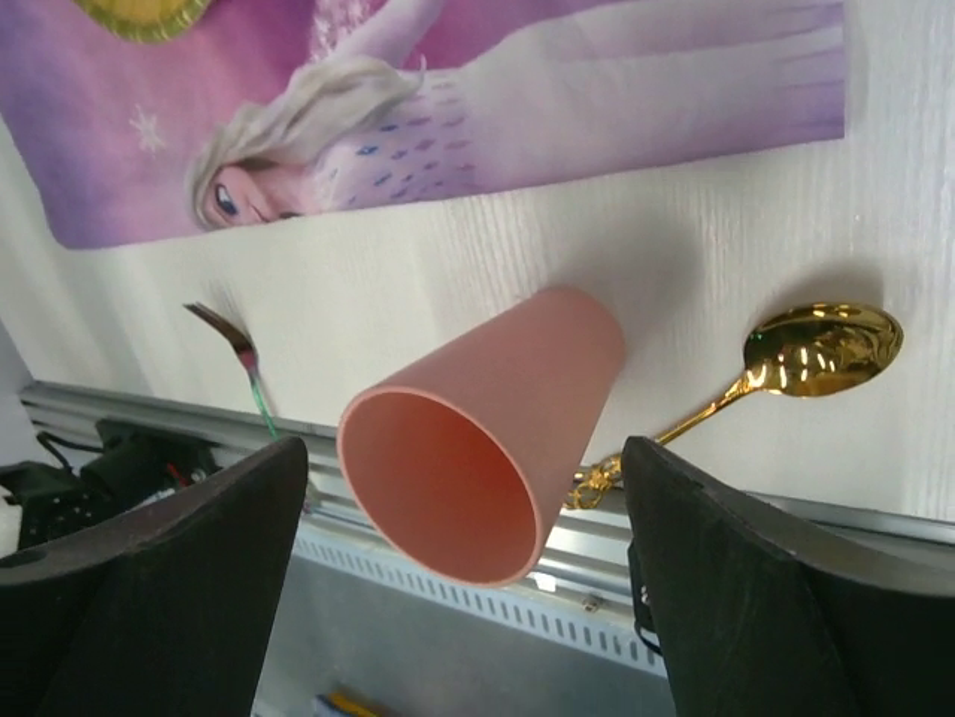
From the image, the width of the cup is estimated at 72 mm.
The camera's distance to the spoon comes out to 223 mm.
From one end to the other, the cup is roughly 120 mm.
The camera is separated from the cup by 252 mm.
